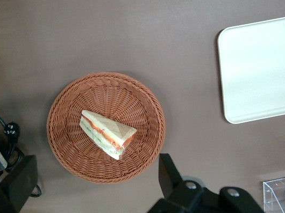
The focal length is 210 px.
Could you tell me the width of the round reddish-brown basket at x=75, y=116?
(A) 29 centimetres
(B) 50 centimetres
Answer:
A
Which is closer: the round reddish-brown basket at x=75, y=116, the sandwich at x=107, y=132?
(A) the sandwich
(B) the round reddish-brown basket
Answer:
A
